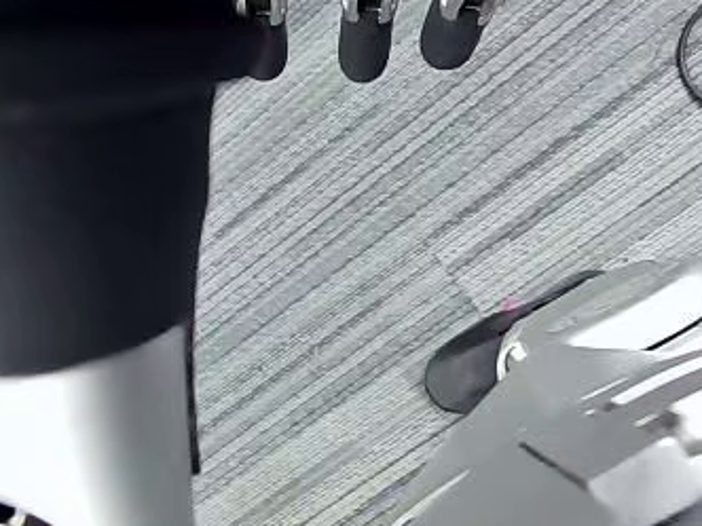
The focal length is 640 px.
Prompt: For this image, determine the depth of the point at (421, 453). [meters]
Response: ~0.598 meters

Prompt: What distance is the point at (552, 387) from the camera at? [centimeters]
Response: ~23.7 centimeters

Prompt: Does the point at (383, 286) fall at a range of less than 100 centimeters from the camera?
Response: yep

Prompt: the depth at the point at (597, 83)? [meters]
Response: ~0.584 meters

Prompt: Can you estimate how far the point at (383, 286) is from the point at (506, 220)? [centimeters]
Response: ~12.5 centimeters

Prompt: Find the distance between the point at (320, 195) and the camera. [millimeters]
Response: ~617 millimeters

